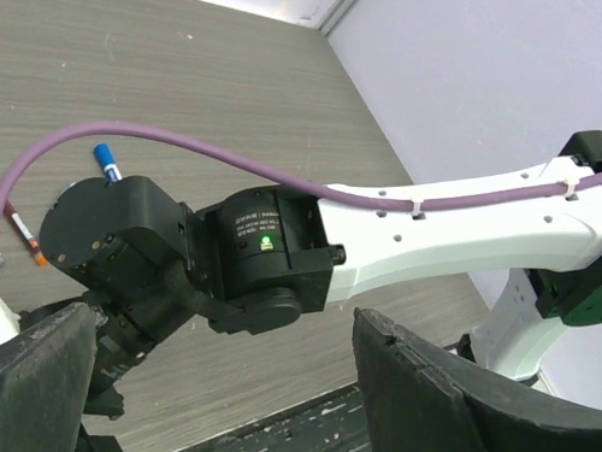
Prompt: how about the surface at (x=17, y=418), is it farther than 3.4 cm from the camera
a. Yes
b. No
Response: a

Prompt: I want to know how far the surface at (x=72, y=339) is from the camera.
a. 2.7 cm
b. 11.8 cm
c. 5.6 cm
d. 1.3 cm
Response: b

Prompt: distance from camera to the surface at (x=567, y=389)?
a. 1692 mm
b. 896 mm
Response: b

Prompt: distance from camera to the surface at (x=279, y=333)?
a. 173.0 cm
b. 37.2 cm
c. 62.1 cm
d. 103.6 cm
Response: c

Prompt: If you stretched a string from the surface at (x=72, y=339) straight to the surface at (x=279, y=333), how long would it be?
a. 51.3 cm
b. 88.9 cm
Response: a

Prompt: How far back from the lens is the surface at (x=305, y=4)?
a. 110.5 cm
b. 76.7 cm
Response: a

